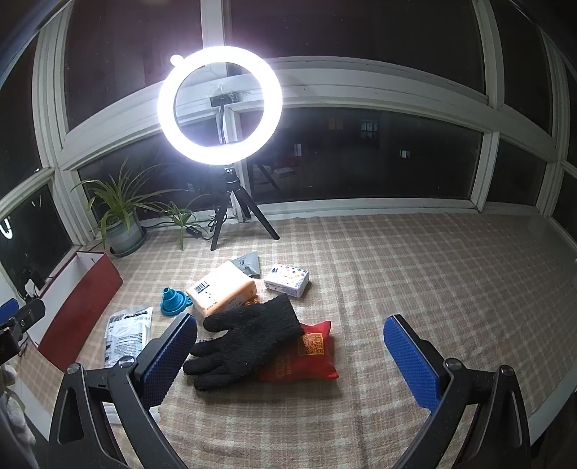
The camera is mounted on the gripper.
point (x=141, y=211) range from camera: 66.8 cm
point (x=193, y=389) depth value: 27.1 cm
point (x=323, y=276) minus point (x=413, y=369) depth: 37.6 cm
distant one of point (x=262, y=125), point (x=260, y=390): point (x=262, y=125)
